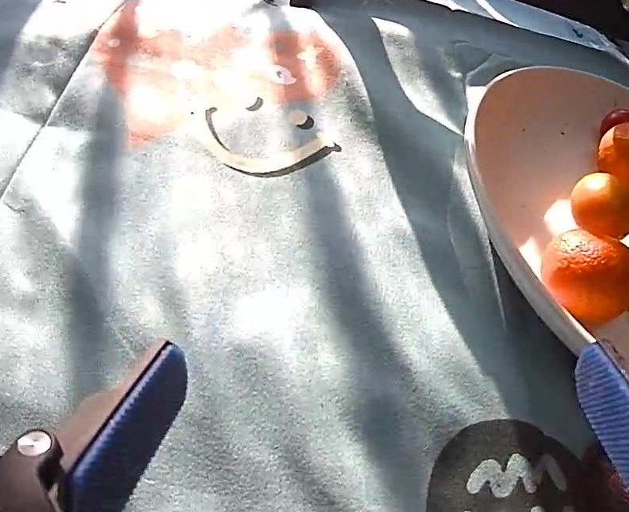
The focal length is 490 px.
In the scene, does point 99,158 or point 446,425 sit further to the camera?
point 99,158

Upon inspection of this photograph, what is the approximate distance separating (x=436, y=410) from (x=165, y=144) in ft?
0.559

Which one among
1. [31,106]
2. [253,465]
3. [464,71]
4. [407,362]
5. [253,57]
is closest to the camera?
[253,465]

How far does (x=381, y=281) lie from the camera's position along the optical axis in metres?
0.199

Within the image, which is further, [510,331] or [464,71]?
[464,71]

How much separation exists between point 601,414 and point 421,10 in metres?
0.355

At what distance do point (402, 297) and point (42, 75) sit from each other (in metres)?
0.233

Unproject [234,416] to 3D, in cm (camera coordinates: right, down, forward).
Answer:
(-2.8, 5.5, 15.8)

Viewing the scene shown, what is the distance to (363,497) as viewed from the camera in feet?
0.480

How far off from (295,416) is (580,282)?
11.8cm

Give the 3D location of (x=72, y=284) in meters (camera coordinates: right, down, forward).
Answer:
(-0.097, 0.013, 0.176)

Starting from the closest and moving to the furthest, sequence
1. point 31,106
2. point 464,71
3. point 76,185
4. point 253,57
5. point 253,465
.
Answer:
point 253,465 < point 76,185 < point 31,106 < point 253,57 < point 464,71

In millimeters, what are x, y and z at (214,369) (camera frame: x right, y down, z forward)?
(-36, 40, 167)

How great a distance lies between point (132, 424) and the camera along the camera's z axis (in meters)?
0.090

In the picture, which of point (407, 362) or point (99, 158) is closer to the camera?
point (407, 362)

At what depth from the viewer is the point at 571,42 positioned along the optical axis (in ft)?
1.245

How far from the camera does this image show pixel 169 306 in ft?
0.585

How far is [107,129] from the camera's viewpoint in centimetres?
22.4

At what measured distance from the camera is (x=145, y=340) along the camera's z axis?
0.169 meters

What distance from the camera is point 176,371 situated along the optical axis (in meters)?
0.113

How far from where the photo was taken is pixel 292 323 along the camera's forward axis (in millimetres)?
183

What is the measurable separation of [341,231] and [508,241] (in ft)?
0.239

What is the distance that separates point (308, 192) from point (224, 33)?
14.4cm
